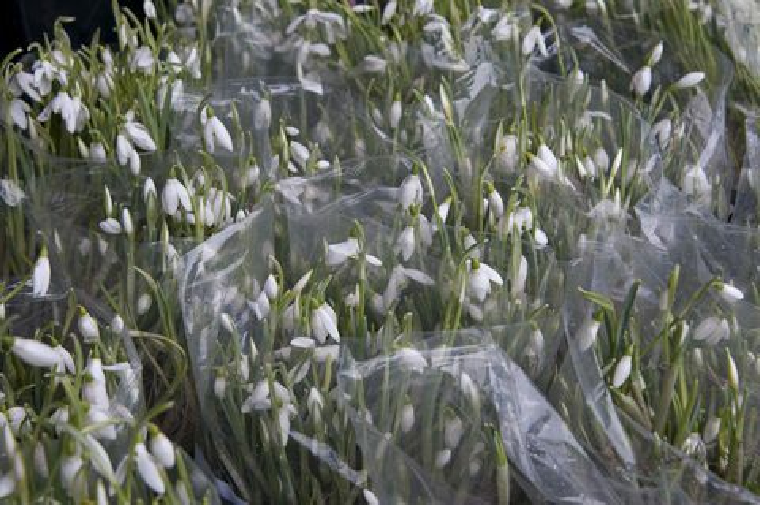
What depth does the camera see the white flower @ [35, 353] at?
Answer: The distance between the lens and the white flower @ [35, 353] is 0.765 m.
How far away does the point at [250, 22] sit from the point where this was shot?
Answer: The estimated depth of the point at [250, 22] from the camera is 1.125 m.
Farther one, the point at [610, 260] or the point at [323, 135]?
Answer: Looking at the point at [610, 260] and the point at [323, 135], the one further back is the point at [323, 135].
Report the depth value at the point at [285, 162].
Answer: The camera sees the point at [285, 162] at a depth of 0.979 m.
